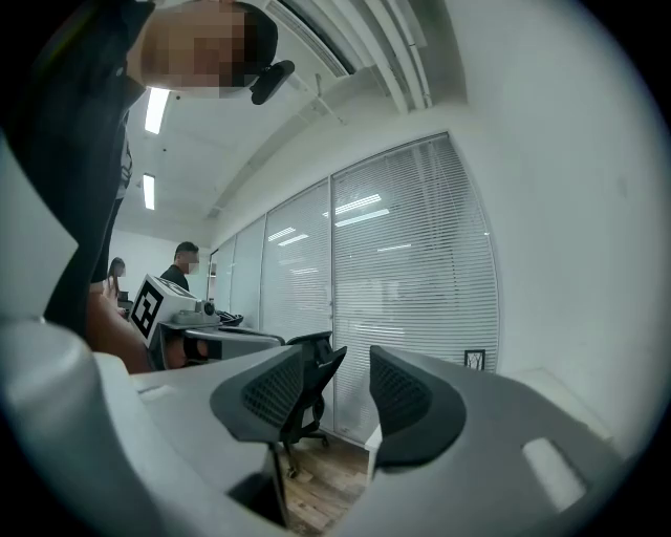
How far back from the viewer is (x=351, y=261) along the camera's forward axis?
1.24m

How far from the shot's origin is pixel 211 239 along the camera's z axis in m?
3.99

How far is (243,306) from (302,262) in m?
1.49

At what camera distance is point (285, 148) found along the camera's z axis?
2.14 metres

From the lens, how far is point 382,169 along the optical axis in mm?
1176

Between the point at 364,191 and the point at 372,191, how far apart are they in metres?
0.08

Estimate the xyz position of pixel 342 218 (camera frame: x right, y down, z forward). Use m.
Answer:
(0.054, -0.422, 1.345)

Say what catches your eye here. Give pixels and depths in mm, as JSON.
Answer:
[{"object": "chair", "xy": [311, 390], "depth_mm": 813}]

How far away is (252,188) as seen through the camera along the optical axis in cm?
266.1

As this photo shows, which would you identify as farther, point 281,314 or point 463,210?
point 281,314

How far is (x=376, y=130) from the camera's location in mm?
1207

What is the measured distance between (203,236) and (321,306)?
468.6 centimetres

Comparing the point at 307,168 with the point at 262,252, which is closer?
the point at 307,168

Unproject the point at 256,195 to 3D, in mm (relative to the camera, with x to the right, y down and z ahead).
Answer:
(-1390, -1249, 2464)

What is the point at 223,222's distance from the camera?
3.50 m

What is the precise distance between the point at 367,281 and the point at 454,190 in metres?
0.88

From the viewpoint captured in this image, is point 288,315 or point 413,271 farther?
point 288,315

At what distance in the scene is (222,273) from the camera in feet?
10.23
